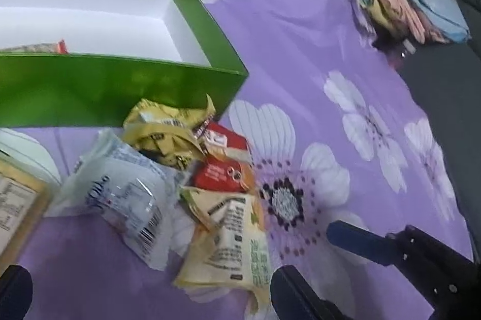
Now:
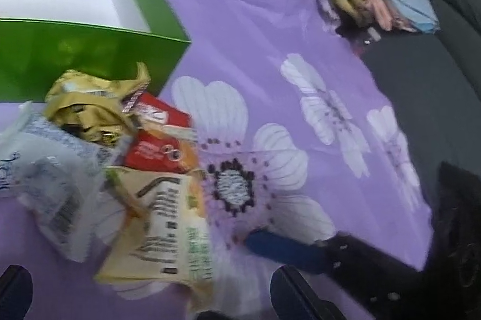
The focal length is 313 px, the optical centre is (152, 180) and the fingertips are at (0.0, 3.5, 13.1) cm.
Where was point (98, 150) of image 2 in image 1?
[174, 173]
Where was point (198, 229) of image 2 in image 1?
[259, 241]
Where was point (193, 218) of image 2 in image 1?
[255, 231]
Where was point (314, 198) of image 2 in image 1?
[356, 212]
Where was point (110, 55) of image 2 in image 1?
[176, 85]
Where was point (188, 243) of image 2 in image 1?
[251, 253]
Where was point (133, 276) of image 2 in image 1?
[206, 281]
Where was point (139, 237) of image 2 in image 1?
[210, 248]
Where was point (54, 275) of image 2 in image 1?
[133, 281]
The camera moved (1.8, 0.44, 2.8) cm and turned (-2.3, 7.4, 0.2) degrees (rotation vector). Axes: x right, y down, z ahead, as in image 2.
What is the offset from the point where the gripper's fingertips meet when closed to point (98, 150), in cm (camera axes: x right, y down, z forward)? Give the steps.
Same point in image 1: (174, 173)
Lens distortion: small
Corrected for the turn = (174, 173) rotated by (2.3, -7.4, -0.2) degrees = (133, 160)
Shift in x = 133 − 98 = 35 px
Pixels from centre = 133 − 152 = -19 px
Depth = (focal length × move right − pixels from centre × move ahead) / shift = (313 × 1.8 − (-19) × 2.8) / 35 = (563.4 − (-53.2)) / 35 = 616.6 / 35 = 17.6 cm
Right of the camera = (x − centre x) × depth / focal length = (98 − 152) × 17.6 / 313 = -3.0 cm
Down from the camera = (y − centre y) × depth / focal length = (150 − 180) × 17.6 / 313 = -1.7 cm
Offset = (right, down, depth) − fingertips = (-3.0, -1.7, 17.6) − (0.0, 3.5, 13.1) = (-3.0, -5.2, 4.5) cm
Would closing now pinch that exact spot? no
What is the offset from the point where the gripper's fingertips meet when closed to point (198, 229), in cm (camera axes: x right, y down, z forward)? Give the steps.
Same point in image 1: (259, 241)
Lens distortion: too large to triangulate
Depth by eye ≈ 17.5 cm
Right of the camera = (x − centre x) × depth / focal length = (198 − 152) × 17.5 / 313 = 2.6 cm
Down from the camera = (y − centre y) × depth / focal length = (229 − 180) × 17.5 / 313 = 2.7 cm
Offset = (right, down, depth) − fingertips = (2.6, 2.7, 17.5) − (0.0, 3.5, 13.1) = (2.6, -0.8, 4.4) cm
Would closing now pinch that exact spot? no
